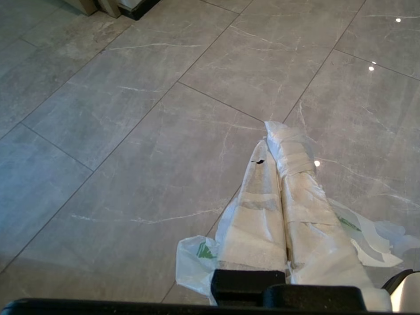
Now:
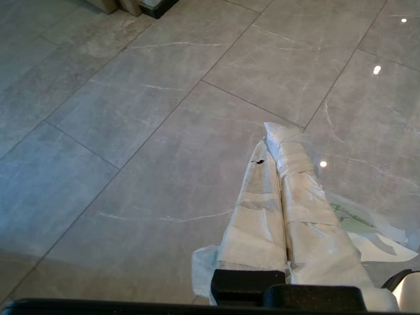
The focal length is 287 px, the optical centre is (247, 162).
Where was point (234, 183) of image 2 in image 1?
[205, 184]
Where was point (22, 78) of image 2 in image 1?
[0, 80]
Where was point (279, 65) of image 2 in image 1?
[255, 66]
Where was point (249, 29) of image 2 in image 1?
[227, 30]
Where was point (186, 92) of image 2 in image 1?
[162, 93]
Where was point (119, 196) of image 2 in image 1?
[91, 198]
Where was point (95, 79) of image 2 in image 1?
[72, 81]
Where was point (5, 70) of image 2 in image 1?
out of view
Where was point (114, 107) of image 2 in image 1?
[90, 109]
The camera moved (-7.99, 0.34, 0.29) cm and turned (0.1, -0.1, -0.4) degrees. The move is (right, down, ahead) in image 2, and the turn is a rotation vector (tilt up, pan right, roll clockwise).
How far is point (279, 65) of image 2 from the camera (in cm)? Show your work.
Match in image 1: (255, 66)
Lens distortion: small
Corrected for the turn = (255, 66) rotated by (-0.1, 0.1, 0.4) degrees = (256, 67)
Shift in x = 256 - 279 = -23 px
Pixels from centre = 256 - 247 = 9 px
Depth = (focal length × move right - pixels from centre × move ahead) / shift = (287 × (-7.99) - 9 × 0.29) / (-23) = (-2293.13 - 2.61) / (-23) = -2295.74 / (-23) = 99.8 cm
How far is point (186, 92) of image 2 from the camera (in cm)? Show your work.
Match in image 1: (162, 93)
Lens distortion: small
Corrected for the turn = (162, 93) rotated by (-0.1, 0.1, 0.4) degrees = (163, 93)
Shift in x = 163 - 186 = -23 px
Pixels from centre = 163 - 247 = -84 px
Depth = (focal length × move right - pixels from centre × move ahead) / shift = (287 × (-7.99) - (-84) × 0.29) / (-23) = (-2293.13 - (-24.36)) / (-23) = -2268.77 / (-23) = 98.6 cm
